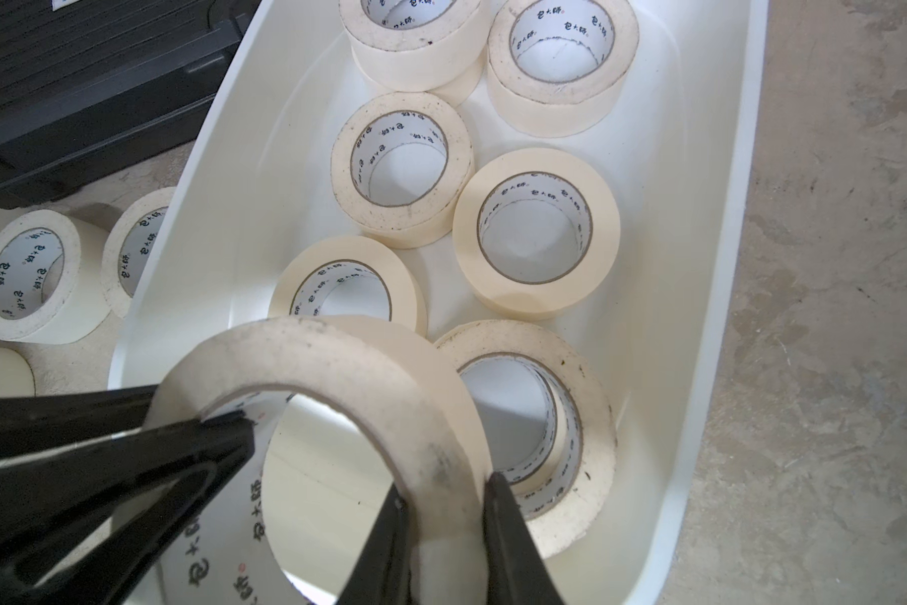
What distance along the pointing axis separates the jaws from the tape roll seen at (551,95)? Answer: Measured along the approach axis, the fingertips are short of the tape roll seen at (551,95) by 0.236 metres.
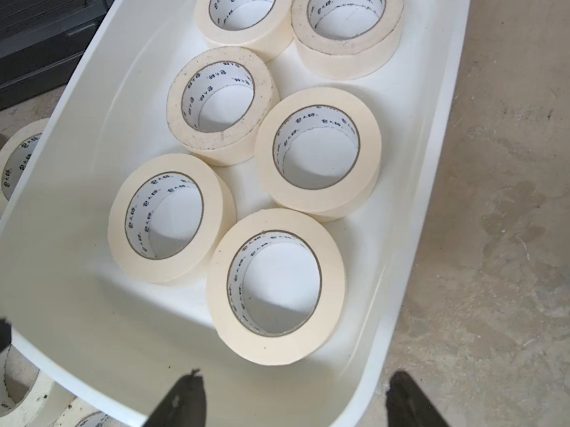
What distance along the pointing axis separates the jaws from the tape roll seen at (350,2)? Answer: Measured along the approach axis, the fingertips are short of the tape roll seen at (350,2) by 0.390 metres.
